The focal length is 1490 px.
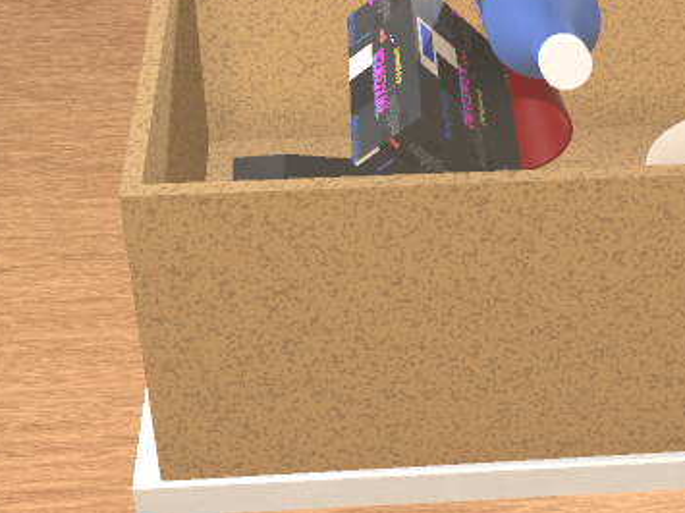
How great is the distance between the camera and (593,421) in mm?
942

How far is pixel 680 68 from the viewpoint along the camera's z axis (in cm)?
123.3

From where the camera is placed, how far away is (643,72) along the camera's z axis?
4.050 feet

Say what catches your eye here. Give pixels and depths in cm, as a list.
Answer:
- box [425, 89]: 93.2 cm
- bottle [533, 4]: 92.5 cm

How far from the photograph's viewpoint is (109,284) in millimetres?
2312

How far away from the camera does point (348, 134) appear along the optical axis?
1.267 metres

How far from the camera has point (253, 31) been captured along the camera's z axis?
120.6cm

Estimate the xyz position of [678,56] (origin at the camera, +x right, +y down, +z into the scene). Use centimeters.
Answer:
(28.1, -16.8, 122.6)

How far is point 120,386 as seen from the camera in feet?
6.982

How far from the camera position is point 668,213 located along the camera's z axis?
0.843m

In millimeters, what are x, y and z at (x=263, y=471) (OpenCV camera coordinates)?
(-50, 136, 959)
